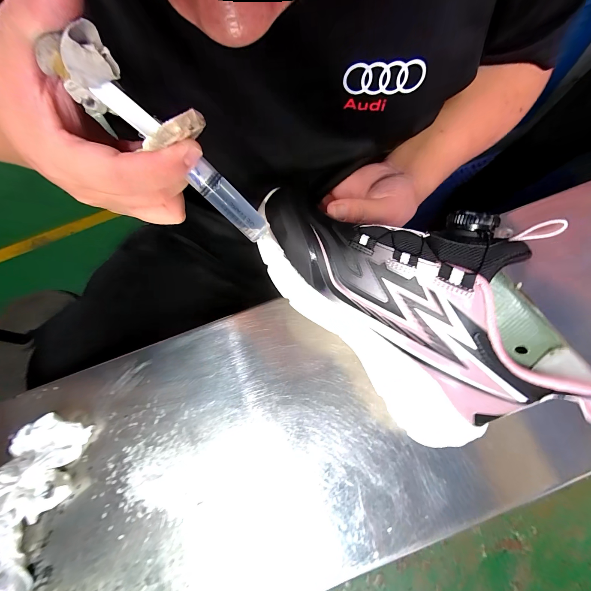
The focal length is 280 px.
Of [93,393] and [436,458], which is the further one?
[93,393]

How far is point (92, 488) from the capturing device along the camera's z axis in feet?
0.81

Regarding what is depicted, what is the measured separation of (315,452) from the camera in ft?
0.80

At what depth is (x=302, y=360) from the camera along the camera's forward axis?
27.5 cm

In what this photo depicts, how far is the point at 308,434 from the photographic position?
0.818 feet

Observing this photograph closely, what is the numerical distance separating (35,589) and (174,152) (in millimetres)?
346

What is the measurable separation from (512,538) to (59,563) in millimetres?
375

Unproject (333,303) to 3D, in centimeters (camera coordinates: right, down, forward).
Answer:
(2.7, 0.6, 20.2)

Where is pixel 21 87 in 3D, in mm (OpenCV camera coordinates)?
(-131, -99, 134)

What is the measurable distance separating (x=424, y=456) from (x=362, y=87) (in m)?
0.30

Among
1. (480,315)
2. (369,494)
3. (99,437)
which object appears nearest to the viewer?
(480,315)

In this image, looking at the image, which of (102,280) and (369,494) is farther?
(102,280)

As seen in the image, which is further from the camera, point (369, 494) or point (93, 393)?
point (93, 393)

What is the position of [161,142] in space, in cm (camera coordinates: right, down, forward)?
(-6.5, -7.4, 13.6)

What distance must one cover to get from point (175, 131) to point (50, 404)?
0.29 metres

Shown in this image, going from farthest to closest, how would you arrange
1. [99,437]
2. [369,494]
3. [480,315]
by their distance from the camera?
[99,437], [369,494], [480,315]

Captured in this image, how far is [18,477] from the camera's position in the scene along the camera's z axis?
0.23 metres

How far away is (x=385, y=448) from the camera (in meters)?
0.24

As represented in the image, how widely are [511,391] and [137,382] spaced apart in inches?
11.98

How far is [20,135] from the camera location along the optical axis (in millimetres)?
142

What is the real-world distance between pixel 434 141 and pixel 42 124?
0.992ft

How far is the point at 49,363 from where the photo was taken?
0.33 m

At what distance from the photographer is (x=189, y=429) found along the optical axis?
25.6 centimetres
